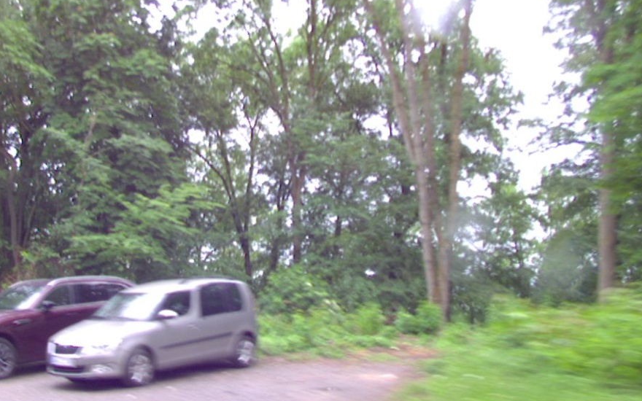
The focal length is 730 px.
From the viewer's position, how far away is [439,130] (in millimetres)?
29105

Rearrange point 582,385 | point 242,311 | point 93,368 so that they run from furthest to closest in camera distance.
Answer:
point 242,311 → point 93,368 → point 582,385

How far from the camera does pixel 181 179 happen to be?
81.7ft

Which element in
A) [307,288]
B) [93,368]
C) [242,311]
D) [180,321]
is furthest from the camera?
[307,288]

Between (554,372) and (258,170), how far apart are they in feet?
114

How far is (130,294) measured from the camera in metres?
11.9

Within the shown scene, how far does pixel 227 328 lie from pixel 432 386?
3.76 m

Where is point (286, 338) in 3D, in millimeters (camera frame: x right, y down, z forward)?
(-821, 3132, 16947)

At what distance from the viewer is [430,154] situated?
84.9 ft

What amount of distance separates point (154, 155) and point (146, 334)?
46.3ft

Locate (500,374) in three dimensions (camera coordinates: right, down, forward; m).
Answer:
(1.91, 1.84, 8.15)

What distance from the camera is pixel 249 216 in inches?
1640

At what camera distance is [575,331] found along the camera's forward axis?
922 cm

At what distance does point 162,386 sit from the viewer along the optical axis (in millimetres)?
10982

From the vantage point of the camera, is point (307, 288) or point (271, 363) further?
point (307, 288)

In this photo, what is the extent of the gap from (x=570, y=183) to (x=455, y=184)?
11.3 metres

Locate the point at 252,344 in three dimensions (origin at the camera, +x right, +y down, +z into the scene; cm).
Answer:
(-122, 249, 1282)

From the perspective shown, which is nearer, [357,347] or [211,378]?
[211,378]

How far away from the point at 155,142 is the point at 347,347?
42.1 ft

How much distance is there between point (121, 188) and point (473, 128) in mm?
14545

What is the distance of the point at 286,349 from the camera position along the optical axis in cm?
1493

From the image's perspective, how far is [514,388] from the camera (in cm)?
794

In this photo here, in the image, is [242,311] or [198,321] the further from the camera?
[242,311]
